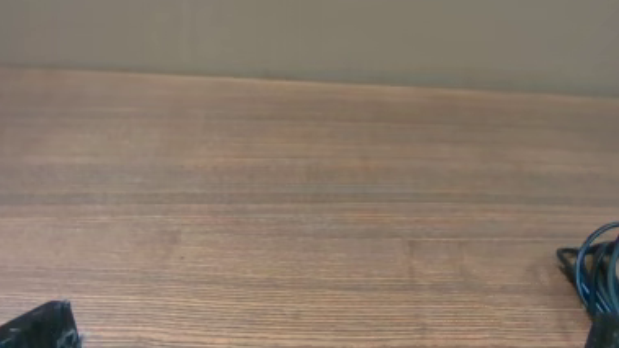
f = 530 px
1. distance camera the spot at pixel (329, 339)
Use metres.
It's about 0.308 metres away.
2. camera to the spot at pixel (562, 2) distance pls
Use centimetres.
Estimated at 57.3 centimetres.
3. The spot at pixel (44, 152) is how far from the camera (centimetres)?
Its depth is about 46.5 centimetres.
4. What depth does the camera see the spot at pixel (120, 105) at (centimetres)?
Approximately 55.0 centimetres.
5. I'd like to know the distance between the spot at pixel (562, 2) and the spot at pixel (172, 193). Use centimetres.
Around 47.0 centimetres.
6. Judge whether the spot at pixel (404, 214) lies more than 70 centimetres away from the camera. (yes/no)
no
